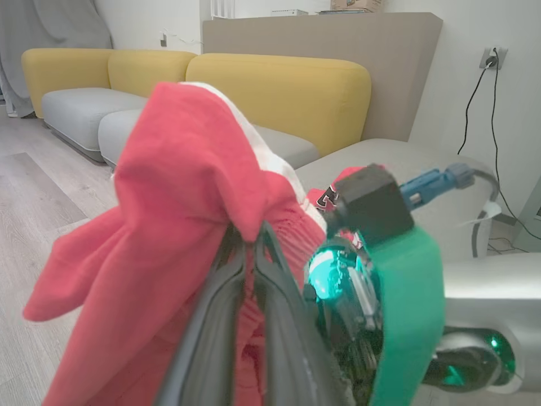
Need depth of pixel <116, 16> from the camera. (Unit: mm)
2633 mm
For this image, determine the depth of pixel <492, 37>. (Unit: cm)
113.5 cm
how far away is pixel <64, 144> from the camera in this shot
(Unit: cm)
198.2 cm
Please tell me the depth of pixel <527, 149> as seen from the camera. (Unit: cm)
118.8 cm
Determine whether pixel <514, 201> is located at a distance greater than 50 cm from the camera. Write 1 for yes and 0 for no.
1
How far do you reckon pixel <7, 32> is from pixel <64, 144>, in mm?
1514 mm
